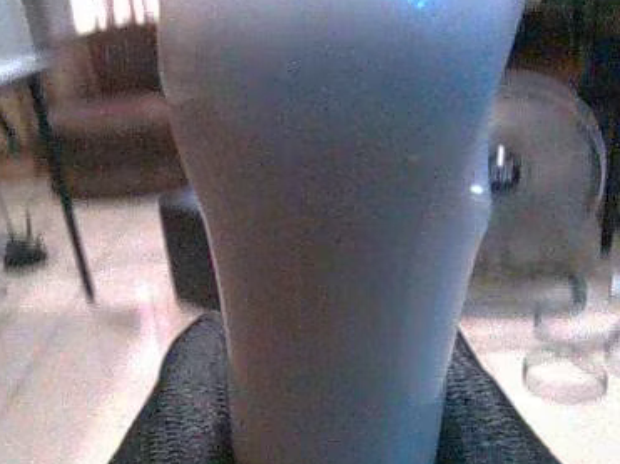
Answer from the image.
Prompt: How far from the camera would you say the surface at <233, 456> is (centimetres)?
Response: 6.2 cm

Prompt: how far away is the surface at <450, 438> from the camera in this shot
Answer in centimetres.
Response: 6.5 cm

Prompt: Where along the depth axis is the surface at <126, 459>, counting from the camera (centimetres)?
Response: 6.1 cm

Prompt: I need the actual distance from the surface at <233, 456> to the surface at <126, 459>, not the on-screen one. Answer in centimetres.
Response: 1.0 cm

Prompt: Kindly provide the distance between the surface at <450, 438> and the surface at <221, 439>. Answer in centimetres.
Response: 2.2 cm

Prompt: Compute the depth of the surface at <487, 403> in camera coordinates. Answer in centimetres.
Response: 6.8 cm

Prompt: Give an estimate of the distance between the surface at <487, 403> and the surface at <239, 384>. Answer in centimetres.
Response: 2.6 cm

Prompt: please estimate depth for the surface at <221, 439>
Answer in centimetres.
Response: 6.2 cm

